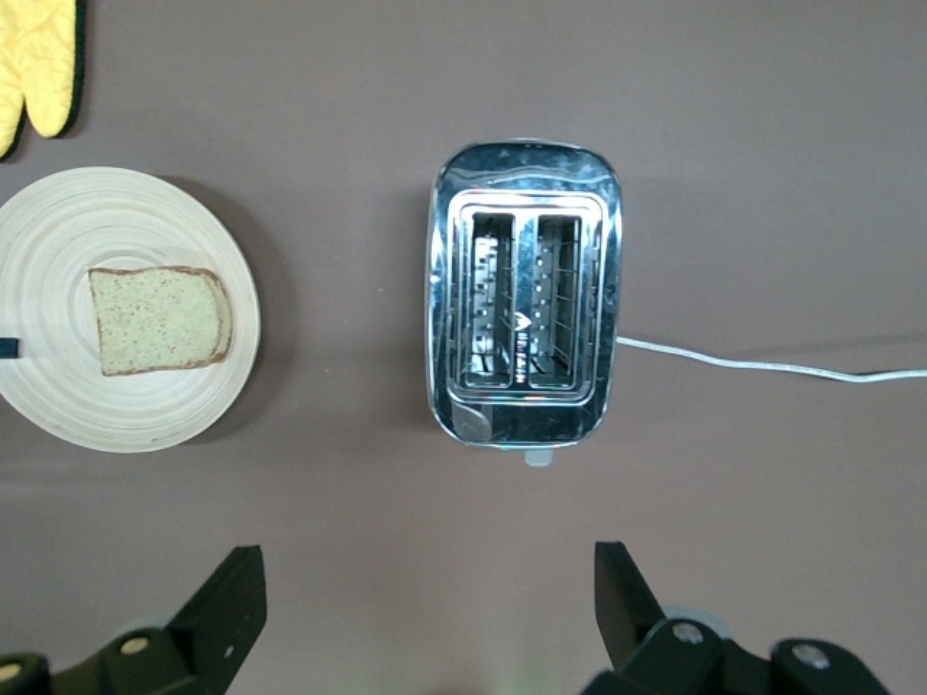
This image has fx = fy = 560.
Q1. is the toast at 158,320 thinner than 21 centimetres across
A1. yes

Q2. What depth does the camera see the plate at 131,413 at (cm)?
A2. Around 61.7 centimetres.

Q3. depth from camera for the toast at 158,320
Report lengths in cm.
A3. About 59.4 centimetres from the camera.

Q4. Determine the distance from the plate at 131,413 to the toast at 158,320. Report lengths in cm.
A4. They're about 11.3 centimetres apart.

